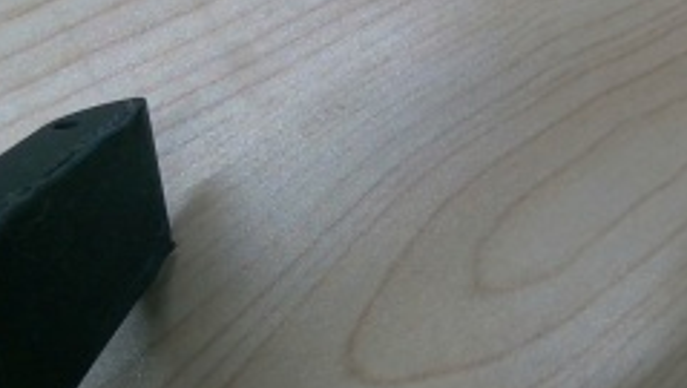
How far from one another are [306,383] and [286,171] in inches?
1.38

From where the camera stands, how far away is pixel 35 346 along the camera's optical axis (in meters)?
0.07

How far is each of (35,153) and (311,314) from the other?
4.7 cm

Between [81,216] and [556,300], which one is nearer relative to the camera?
[81,216]

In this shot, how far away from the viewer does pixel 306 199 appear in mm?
109

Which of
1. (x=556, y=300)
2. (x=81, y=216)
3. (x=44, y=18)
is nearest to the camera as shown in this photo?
(x=81, y=216)

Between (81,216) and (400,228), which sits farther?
(400,228)

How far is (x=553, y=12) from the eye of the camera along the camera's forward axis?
114 millimetres

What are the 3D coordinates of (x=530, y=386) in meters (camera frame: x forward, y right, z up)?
(0.096, 0.029, -0.030)

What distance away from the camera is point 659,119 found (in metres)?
0.10

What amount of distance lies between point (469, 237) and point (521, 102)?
0.03 m

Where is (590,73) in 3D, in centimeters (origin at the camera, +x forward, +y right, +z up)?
(10.9, 4.6, 2.2)

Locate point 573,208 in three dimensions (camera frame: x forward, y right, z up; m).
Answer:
(0.103, 0.039, -0.003)

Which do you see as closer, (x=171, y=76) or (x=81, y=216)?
(x=81, y=216)

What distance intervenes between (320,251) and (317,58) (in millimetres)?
36

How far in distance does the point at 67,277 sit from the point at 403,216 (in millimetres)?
52

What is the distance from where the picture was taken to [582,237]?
10.1 cm

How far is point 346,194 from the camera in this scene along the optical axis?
0.11 m

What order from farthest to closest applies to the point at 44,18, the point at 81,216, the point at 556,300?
the point at 44,18, the point at 556,300, the point at 81,216

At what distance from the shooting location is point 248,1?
0.399ft

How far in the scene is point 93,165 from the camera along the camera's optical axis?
0.251 feet

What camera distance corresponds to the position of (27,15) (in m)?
0.13

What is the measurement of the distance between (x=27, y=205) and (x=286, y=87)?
57mm
